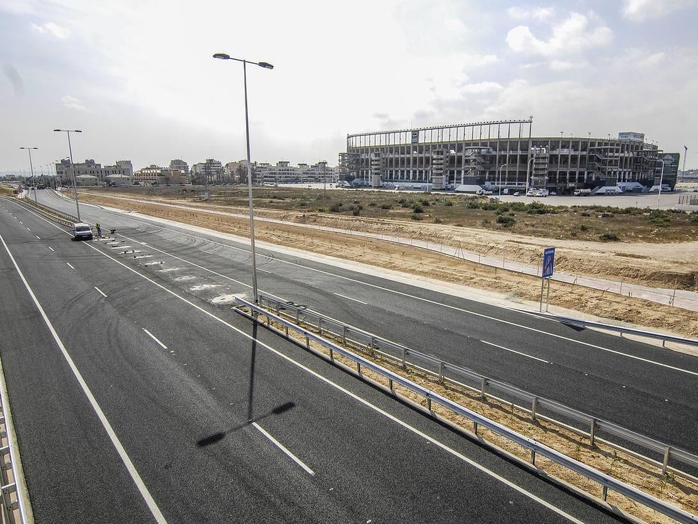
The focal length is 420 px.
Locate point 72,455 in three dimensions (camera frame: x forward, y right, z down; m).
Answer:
(11.03, -6.87, 4.85)

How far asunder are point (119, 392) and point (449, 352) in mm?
11567

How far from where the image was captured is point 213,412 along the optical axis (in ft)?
41.6

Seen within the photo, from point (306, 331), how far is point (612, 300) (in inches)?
705

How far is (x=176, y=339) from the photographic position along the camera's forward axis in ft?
60.3

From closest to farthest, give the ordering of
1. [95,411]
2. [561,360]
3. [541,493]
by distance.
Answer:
[541,493]
[95,411]
[561,360]

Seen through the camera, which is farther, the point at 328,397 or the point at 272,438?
the point at 328,397

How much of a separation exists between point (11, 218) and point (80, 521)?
76.2 metres

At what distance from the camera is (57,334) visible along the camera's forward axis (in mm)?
19528

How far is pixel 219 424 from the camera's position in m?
12.0

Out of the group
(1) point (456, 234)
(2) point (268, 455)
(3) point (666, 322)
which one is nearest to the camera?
(2) point (268, 455)

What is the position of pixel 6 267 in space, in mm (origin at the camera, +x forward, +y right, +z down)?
(34001, -25816, 439)

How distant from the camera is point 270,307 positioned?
861 inches

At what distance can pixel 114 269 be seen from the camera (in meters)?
32.6

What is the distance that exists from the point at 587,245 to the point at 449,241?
516 inches

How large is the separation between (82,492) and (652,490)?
498 inches

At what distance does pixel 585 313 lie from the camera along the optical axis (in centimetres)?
2158

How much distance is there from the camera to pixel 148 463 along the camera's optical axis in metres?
10.5

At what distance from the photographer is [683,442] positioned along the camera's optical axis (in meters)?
10.5

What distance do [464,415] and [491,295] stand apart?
15.4 meters

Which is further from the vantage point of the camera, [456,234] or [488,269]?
[456,234]

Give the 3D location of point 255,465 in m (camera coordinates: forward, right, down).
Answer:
(10.27, -2.23, 4.88)

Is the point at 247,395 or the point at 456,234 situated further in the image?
the point at 456,234
